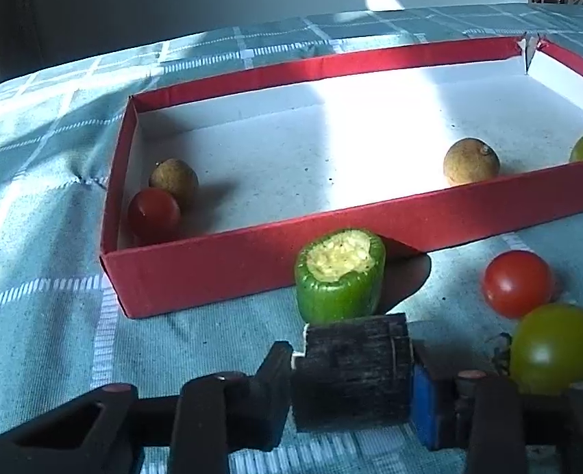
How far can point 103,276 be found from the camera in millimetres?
230

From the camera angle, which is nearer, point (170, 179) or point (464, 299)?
point (464, 299)

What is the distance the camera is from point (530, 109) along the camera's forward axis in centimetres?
32.8

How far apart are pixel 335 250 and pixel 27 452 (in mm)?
133

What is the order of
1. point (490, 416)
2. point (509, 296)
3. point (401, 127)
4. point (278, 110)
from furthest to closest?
point (278, 110), point (401, 127), point (509, 296), point (490, 416)

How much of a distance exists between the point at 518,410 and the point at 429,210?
0.423ft

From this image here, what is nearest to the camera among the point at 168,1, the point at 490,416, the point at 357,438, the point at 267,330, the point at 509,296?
the point at 490,416

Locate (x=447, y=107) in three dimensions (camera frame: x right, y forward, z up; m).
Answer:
(0.109, 0.341, 0.092)

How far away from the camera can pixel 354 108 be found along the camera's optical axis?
1.141 ft

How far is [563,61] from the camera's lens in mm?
342

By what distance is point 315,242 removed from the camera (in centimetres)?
18.9

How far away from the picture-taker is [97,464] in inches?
2.66

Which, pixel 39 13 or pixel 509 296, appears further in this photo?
pixel 39 13

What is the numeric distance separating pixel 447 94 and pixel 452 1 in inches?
33.94

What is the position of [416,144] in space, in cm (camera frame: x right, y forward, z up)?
(7.5, 29.8, 5.6)

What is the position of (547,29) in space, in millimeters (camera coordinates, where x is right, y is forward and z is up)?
(310, 535, 259)

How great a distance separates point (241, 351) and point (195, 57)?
39.0 centimetres

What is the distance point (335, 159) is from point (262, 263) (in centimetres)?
11.6

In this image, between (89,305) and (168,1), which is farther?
(168,1)

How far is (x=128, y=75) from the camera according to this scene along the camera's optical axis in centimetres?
48.0

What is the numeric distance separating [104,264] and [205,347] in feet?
0.16

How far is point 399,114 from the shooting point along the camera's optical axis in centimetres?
33.6

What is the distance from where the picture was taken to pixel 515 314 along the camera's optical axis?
0.17m
